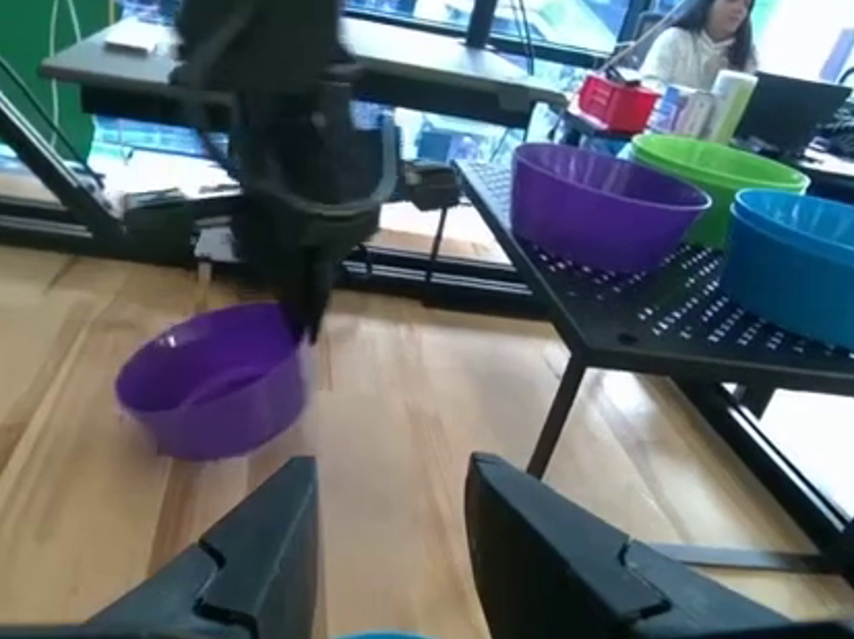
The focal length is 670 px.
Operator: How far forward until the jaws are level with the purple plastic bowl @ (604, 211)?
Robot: 27.8 cm.
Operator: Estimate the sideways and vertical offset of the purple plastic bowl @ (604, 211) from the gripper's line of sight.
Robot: Right: 13.7 cm / up: 0.8 cm.
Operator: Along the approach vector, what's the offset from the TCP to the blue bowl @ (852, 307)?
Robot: 22.4 cm.
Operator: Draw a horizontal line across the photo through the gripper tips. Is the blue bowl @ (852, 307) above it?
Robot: Yes.
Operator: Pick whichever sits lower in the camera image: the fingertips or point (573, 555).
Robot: Point (573, 555).
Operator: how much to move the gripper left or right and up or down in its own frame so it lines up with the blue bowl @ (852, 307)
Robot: Right: 24.5 cm / down: 3.1 cm.
